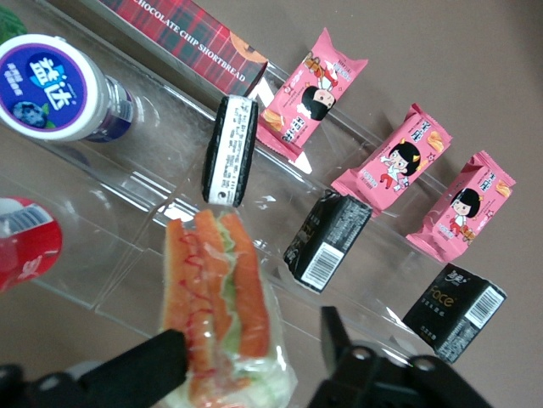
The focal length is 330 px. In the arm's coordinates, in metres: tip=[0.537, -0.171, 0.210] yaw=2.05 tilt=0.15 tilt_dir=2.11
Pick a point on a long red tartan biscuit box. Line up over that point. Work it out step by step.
Long red tartan biscuit box: at (180, 25)
Where the gripper would land: (254, 316)
Gap right in the picture ≈ -0.041 m
Gap up in the picture ≈ 0.171 m
Picture right, in the arm's axes = (cos(yaw), sin(yaw)) = (cos(2.05), sin(2.05)) = (-0.461, 0.887)
Picture up, in the arm's axes = (-sin(yaw), cos(yaw)) = (-0.887, -0.461)
Move = gap right · picture right + gap up · picture up = -0.041 · (-0.461, 0.887) + 0.171 · (-0.887, -0.461) = (-0.133, -0.115) m
New position = tip + move = (0.537, -0.171) + (-0.133, -0.115) = (0.404, -0.286) m
Length of the move = √((-0.133)² + (-0.115)²) = 0.176 m
Lined up to begin with (within 0.02 m)? 0.176 ≥ 0.02, so no
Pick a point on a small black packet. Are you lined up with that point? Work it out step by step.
Small black packet: at (338, 217)
Where the gripper would land: (254, 316)
Gap right in the picture ≈ 0.068 m
Gap up in the picture ≈ 0.032 m
Picture right, in the arm's axes = (cos(yaw), sin(yaw)) = (cos(2.05), sin(2.05)) = (-0.461, 0.887)
Picture up, in the arm's axes = (-sin(yaw), cos(yaw)) = (-0.887, -0.461)
Move = gap right · picture right + gap up · picture up = 0.068 · (-0.461, 0.887) + 0.032 · (-0.887, -0.461) = (-0.060, 0.046) m
New position = tip + move = (0.537, -0.171) + (-0.060, 0.046) = (0.477, -0.125) m
Length of the move = √((-0.060)² + 0.046²) = 0.076 m
Lined up (within 0.02 m)? 0.076 ≥ 0.02, so no
